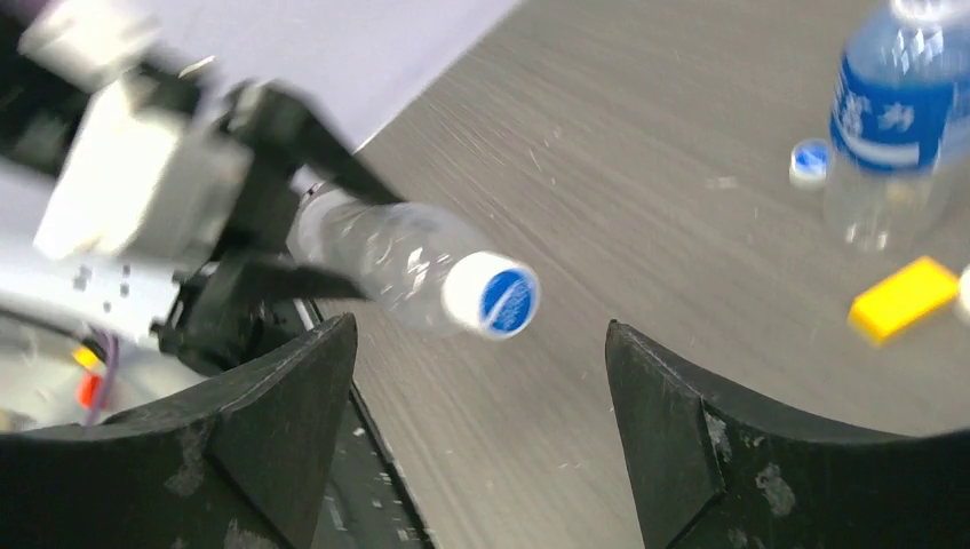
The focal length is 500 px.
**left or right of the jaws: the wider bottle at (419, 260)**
left

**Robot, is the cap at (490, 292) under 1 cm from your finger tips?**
nope

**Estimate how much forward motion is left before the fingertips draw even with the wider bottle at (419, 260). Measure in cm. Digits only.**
5.9

